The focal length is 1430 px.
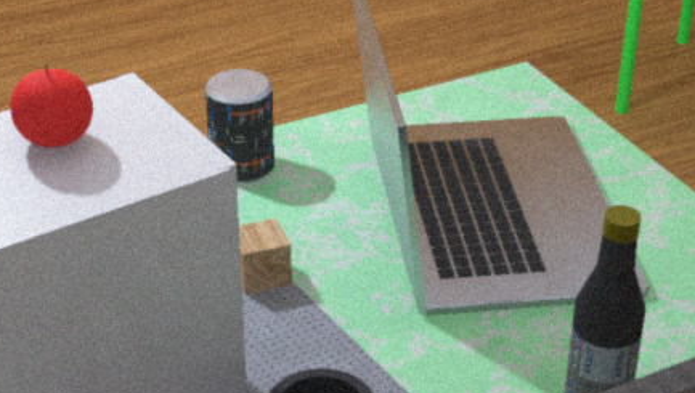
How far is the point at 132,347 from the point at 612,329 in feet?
1.318

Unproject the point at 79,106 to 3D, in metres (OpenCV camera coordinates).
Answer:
(-0.217, -0.073, 1.165)

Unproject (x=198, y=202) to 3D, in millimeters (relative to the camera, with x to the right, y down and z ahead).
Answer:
(-121, 5, 1164)

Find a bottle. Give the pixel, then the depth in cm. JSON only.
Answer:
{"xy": [607, 313], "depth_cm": 118.4}

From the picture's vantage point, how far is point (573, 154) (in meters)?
1.648

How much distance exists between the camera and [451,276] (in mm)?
1451

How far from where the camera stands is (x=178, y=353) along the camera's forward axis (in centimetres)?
123.2

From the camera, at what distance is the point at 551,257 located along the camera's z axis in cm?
148.1

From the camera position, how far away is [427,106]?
1762mm

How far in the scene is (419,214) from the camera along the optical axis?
1546 millimetres

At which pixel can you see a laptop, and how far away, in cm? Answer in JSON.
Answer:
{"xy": [482, 199], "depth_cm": 156.8}

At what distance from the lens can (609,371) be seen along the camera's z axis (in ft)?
3.978

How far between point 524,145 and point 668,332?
0.348 m

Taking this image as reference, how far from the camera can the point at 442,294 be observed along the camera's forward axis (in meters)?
1.428
